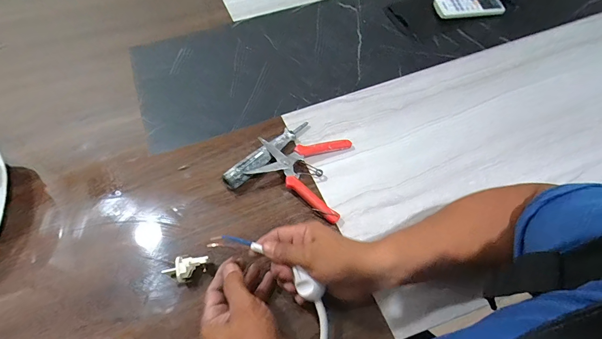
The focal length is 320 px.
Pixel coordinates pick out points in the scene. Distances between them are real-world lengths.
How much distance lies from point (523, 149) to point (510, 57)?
20.9 centimetres

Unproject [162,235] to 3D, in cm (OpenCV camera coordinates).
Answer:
(-19.3, 9.3, 44.2)

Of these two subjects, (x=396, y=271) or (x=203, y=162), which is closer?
(x=396, y=271)

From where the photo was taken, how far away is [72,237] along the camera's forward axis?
0.442 meters

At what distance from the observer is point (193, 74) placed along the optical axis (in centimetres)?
62.7

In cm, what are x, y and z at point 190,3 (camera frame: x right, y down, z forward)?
(-25.5, -38.3, 73.1)

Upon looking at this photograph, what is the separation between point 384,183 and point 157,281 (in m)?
0.344

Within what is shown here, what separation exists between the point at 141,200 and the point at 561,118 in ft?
2.288

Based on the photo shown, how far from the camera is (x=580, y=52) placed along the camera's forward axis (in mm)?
617

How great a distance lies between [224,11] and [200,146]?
376mm

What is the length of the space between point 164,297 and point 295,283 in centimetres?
17.5

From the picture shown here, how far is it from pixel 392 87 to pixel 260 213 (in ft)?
1.109

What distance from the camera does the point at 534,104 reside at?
0.558 meters

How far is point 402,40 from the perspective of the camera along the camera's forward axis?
64.7 cm

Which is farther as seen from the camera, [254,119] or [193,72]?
[193,72]

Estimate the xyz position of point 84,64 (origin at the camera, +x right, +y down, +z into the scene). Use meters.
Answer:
(-0.493, -0.239, 0.720)

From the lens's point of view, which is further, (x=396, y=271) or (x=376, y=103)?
(x=376, y=103)

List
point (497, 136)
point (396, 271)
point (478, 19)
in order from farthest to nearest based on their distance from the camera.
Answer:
1. point (478, 19)
2. point (497, 136)
3. point (396, 271)

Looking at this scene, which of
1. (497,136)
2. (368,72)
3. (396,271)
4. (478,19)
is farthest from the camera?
(478,19)

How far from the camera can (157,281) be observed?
411 millimetres

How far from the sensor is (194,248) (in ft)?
1.419

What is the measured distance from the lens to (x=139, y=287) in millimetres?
407

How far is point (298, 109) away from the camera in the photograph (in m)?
0.563
